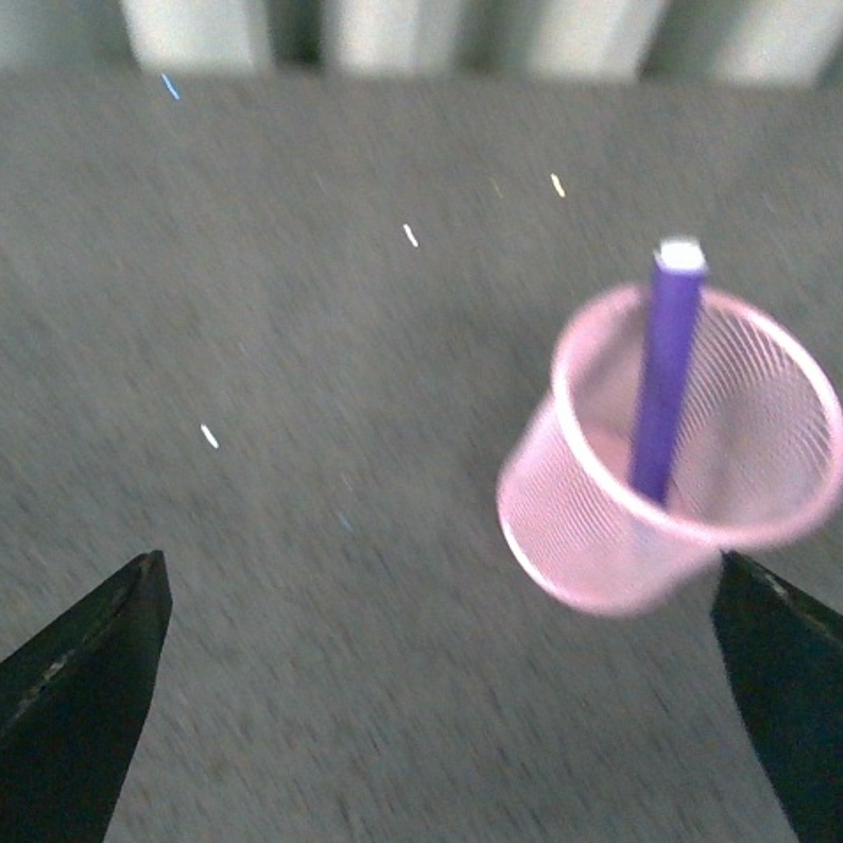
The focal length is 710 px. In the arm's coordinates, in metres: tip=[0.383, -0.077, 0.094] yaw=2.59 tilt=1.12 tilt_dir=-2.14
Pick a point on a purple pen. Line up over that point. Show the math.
Purple pen: at (679, 263)
Going straight down, the gripper lands at: (362, 771)
Error right in the picture ≈ 0.084 m
Error up in the picture ≈ 0.116 m
Picture right, in the arm's axes = (cos(yaw), sin(yaw)) = (cos(2.59), sin(2.59)) = (-0.852, 0.524)
Picture up, in the arm's axes = (-sin(yaw), cos(yaw)) = (-0.524, -0.852)
Move = error right * picture right + error up * picture up = 0.084 * (-0.852, 0.524) + 0.116 * (-0.524, -0.852) = (-0.132, -0.055) m
New position = tip + move = (0.383, -0.077) + (-0.132, -0.055) = (0.251, -0.132) m
Length of the move = sqrt((-0.132)^2 + (-0.055)^2) = 0.143 m
Lined up to begin with (within 0.02 m)? 0.143 >= 0.02, so no
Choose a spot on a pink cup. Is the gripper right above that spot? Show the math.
Pink cup: at (762, 457)
Going straight down, the gripper lands at: (362, 771)
Error right in the picture ≈ 0.124 m
Error up in the picture ≈ 0.082 m
Picture right, in the arm's axes = (cos(yaw), sin(yaw)) = (cos(2.59), sin(2.59)) = (-0.852, 0.524)
Picture up, in the arm's axes = (-sin(yaw), cos(yaw)) = (-0.524, -0.852)
Move = error right * picture right + error up * picture up = 0.124 * (-0.852, 0.524) + 0.082 * (-0.524, -0.852) = (-0.149, -0.005) m
New position = tip + move = (0.383, -0.077) + (-0.149, -0.005) = (0.234, -0.082) m
Length of the move = sqrt((-0.149)^2 + (-0.005)^2) = 0.149 m
Lined up (within 0.02 m)? 0.149 >= 0.02, so no
